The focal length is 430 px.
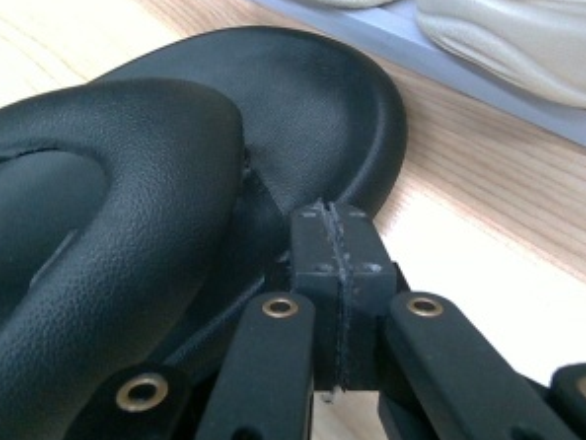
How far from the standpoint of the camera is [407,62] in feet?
0.504

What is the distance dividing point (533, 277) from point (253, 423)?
0.313ft

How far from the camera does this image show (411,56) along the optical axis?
15.1 centimetres

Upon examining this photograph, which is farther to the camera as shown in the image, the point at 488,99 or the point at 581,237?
the point at 488,99

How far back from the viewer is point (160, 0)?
0.204 m

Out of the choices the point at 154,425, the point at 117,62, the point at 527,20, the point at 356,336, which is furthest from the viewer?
the point at 117,62

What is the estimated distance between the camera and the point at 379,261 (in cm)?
7.8

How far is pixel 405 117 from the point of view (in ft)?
0.468

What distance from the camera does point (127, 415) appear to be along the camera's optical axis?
53 millimetres

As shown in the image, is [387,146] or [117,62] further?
[117,62]

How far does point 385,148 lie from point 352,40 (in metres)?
0.068

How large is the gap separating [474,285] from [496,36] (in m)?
0.066

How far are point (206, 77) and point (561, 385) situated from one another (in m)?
0.139

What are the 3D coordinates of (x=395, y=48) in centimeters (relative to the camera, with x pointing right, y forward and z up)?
(3.7, 15.4, 6.2)

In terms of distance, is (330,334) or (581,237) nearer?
(330,334)

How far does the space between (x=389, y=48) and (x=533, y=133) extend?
58 mm

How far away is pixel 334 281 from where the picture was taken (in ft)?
0.251

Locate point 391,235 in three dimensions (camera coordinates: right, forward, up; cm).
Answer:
(2.9, 12.8, -0.5)

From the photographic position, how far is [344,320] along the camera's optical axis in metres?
0.078

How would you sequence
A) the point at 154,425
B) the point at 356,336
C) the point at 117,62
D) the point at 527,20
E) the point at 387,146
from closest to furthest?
the point at 154,425, the point at 356,336, the point at 527,20, the point at 387,146, the point at 117,62

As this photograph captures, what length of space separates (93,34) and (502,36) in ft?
0.590

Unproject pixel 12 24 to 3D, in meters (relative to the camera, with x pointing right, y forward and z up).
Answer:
(-0.145, 0.218, 0.101)

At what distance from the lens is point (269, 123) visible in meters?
0.126
